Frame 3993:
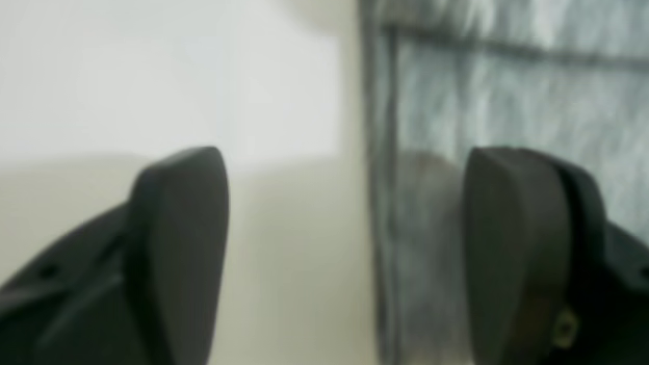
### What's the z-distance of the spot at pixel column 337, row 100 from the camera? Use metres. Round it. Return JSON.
{"value_m": 0.13}

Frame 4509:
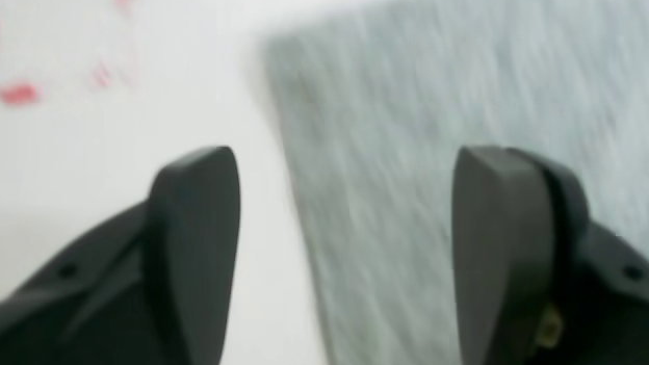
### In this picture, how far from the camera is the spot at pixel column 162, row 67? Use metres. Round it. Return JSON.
{"value_m": 0.24}

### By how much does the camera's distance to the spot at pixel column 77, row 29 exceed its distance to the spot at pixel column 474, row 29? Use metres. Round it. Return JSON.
{"value_m": 0.06}

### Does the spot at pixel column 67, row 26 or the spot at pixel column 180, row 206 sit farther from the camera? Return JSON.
{"value": "spot at pixel column 67, row 26"}

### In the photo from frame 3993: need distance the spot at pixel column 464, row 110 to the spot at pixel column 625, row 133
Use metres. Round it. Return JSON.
{"value_m": 0.04}

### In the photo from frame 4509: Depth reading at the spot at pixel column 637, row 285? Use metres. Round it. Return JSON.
{"value_m": 0.07}

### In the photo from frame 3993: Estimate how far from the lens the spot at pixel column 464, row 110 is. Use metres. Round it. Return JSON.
{"value_m": 0.12}

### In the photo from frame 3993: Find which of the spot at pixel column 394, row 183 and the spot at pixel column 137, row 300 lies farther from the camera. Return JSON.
{"value": "spot at pixel column 394, row 183"}

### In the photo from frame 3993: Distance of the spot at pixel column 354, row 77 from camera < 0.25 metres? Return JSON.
{"value": true}

